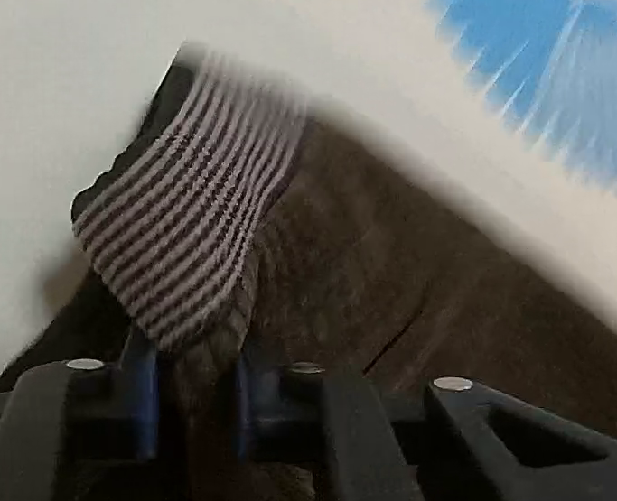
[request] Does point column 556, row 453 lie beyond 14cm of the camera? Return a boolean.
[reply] False
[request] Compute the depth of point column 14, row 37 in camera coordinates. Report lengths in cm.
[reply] 23.3cm
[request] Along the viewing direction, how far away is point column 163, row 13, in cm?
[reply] 26.1cm
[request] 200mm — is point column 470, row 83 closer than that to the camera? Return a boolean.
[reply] False
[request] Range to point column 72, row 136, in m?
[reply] 0.236m
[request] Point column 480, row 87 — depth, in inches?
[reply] 12.8in
